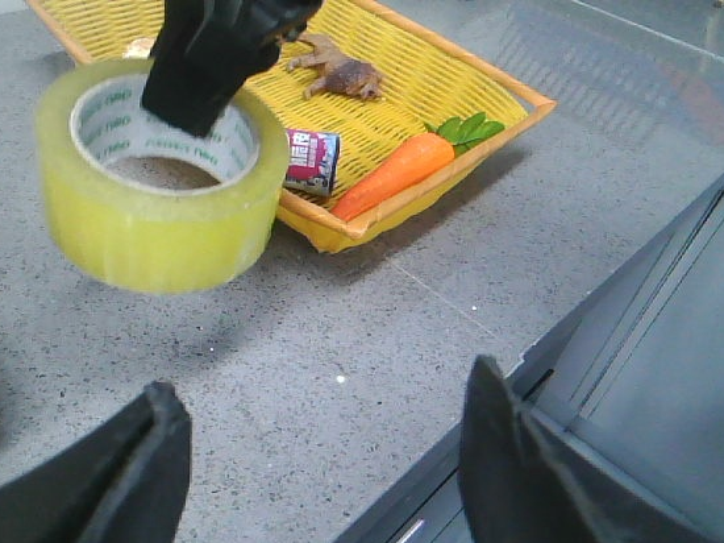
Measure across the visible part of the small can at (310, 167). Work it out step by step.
Physical span ≈ 4.3 cm
Opposite edges: (308, 191), (314, 132)
Span in the image = √((314 − 308)² + (191 − 132)²) = 59 px
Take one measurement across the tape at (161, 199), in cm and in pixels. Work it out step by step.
Physical span ≈ 10.3 cm
Opposite edges: (37, 149), (276, 210)
Span in the image = √((276 − 37)² + (210 − 149)²) = 247 px
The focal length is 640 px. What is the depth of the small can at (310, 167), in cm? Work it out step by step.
Distance = focal length × physical span / span in the image = 640 × 4.3 / 59 = 46.6 cm
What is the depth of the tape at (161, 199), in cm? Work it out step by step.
Distance = focal length × physical span / span in the image = 640 × 10.3 / 247 = 26.7 cm
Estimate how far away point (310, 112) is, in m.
0.601
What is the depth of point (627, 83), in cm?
76.7
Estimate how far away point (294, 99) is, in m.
0.614
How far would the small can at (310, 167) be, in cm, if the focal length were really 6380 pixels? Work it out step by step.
Distance = focal length × physical span / span in the image = 6380 × 4.3 / 59 = 465.0 cm
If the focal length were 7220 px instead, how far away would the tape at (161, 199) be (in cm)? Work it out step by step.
Distance = focal length × physical span / span in the image = 7220 × 10.3 / 247 = 301.1 cm
